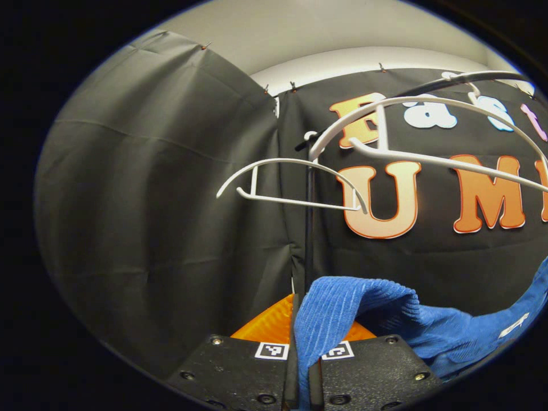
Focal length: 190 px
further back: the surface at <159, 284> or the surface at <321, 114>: The surface at <321, 114>.
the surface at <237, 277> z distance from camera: 61 centimeters.
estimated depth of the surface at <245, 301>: 60 centimeters.
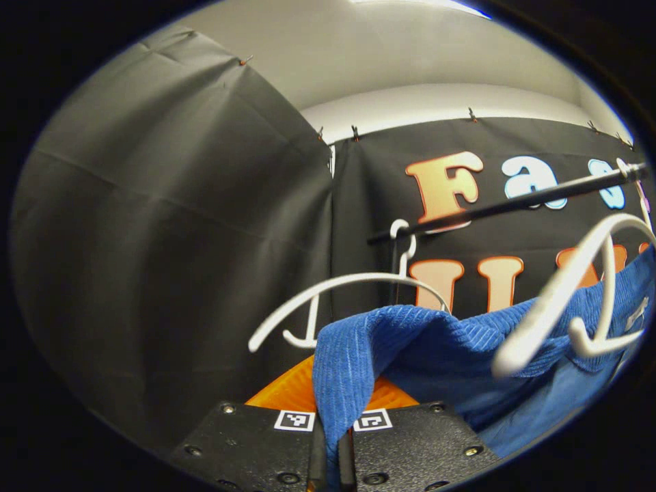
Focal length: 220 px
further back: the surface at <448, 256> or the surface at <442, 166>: The surface at <442, 166>.
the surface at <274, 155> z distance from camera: 63 centimeters.
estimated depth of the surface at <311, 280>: 71 centimeters.
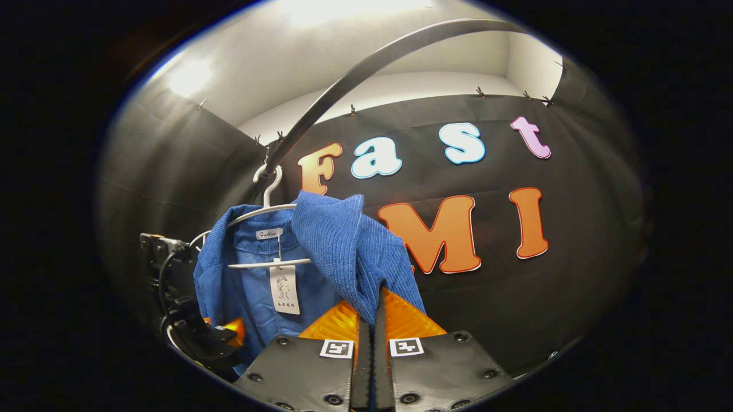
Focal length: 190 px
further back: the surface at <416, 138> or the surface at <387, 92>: The surface at <387, 92>.
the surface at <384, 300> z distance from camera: 12 centimeters.
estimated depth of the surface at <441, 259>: 60 centimeters.
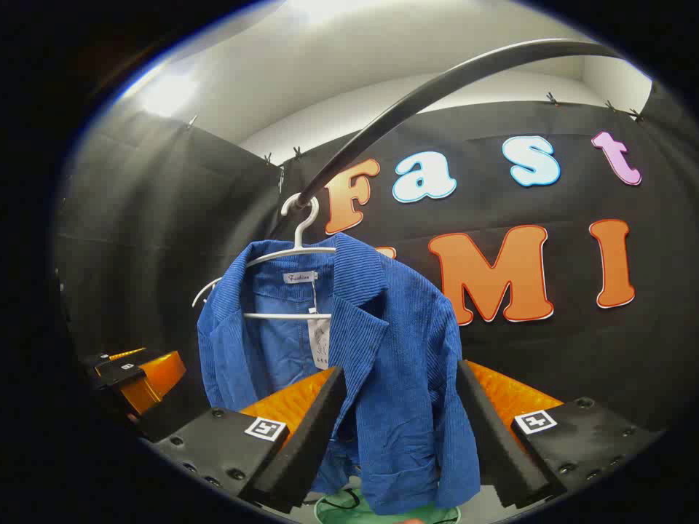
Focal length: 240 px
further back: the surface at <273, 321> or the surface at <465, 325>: The surface at <465, 325>.
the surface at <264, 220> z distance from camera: 121 centimeters.
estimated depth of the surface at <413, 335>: 26 centimeters.
